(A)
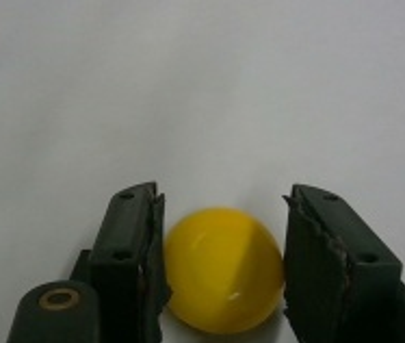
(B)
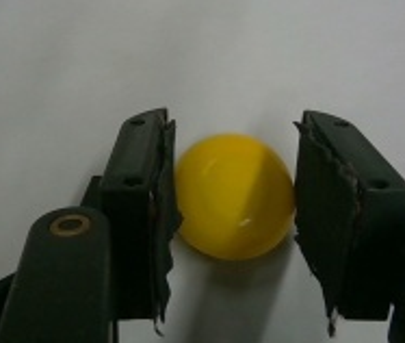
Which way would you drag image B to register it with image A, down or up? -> down
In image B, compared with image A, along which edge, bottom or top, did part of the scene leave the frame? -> top
